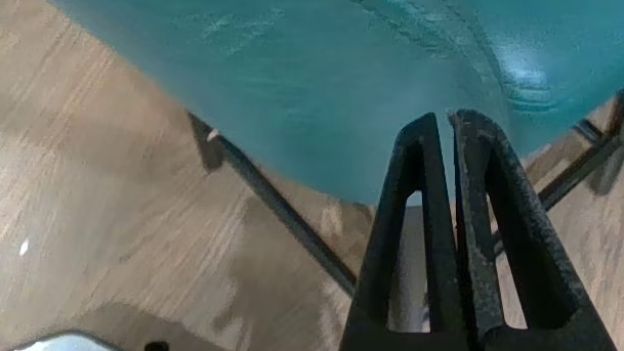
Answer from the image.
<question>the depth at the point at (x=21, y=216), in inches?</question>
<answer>37.7 in.</answer>
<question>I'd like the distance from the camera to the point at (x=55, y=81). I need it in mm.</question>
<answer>1024 mm.</answer>
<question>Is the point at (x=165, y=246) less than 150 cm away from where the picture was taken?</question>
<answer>Yep.</answer>
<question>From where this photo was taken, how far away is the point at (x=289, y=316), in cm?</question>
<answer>85.4 cm.</answer>
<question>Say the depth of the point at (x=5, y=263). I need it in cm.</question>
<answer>93.9 cm.</answer>
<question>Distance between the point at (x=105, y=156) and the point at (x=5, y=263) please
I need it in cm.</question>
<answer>18.7 cm.</answer>
